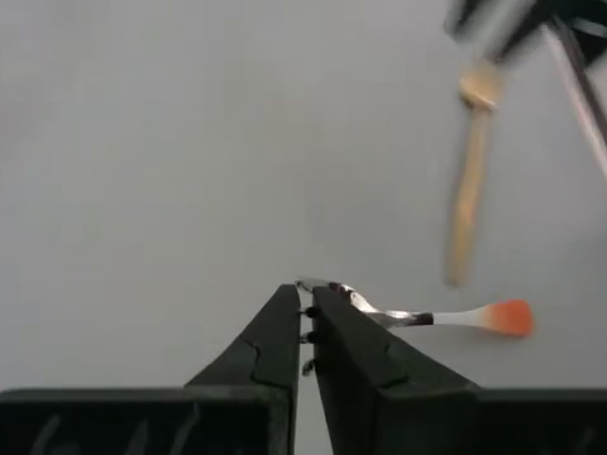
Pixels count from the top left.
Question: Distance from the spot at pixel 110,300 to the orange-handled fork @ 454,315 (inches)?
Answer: 6.8 inches

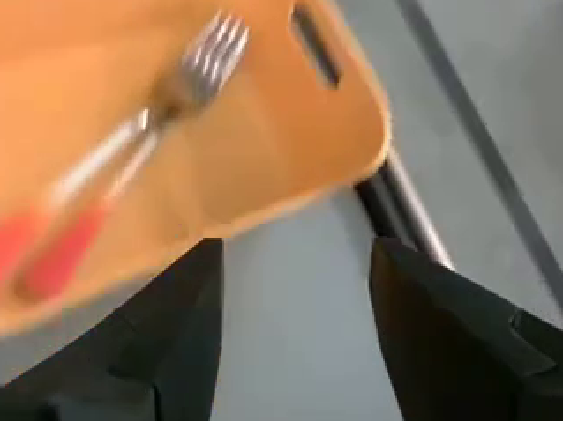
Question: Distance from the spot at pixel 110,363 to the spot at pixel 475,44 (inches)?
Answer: 74.2 inches

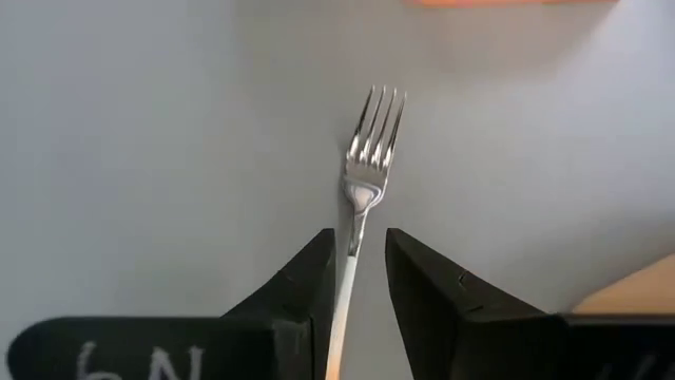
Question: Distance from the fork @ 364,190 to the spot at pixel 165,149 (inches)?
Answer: 3.5 inches

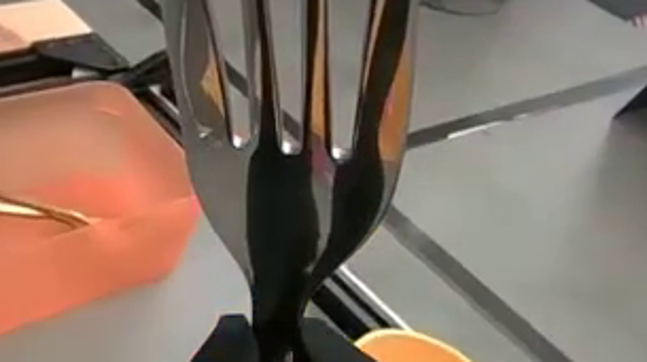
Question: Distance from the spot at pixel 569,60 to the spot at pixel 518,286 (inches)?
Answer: 62.3 inches

